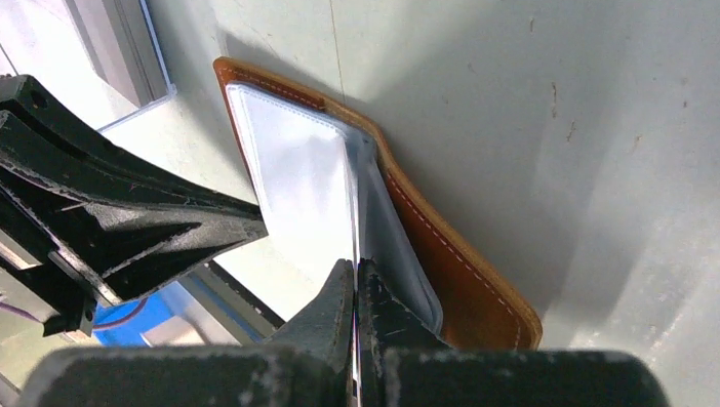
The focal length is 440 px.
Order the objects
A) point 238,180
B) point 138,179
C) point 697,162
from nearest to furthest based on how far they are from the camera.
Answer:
point 697,162 < point 138,179 < point 238,180

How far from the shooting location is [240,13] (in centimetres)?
16.0

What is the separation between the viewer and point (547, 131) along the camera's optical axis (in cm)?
10.1

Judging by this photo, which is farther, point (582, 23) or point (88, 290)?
point (88, 290)

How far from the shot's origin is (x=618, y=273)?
0.11m

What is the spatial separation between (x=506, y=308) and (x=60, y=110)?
0.19 metres

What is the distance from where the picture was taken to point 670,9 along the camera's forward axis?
7.4 centimetres

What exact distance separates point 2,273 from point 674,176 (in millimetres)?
218

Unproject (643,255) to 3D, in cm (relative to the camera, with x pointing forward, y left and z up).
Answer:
(10.1, -6.5, -1.2)

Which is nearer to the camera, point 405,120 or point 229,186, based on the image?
point 405,120

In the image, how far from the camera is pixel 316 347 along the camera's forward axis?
0.249ft

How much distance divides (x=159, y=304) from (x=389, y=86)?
689mm

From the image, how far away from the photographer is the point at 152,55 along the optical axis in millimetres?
219

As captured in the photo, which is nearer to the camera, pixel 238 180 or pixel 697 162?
pixel 697 162

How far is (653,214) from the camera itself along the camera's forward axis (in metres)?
0.09

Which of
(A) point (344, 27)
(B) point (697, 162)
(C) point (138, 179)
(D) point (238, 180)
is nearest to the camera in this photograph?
(B) point (697, 162)

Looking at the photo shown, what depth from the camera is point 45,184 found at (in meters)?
0.16

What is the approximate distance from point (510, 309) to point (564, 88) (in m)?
0.07

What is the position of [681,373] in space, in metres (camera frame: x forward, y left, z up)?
(0.110, -0.082, -0.043)

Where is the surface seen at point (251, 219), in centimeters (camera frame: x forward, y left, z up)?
(22.0, 5.4, -0.8)

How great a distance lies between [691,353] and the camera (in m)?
0.10

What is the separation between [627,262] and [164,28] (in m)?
0.21

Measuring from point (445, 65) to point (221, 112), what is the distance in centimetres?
13.7
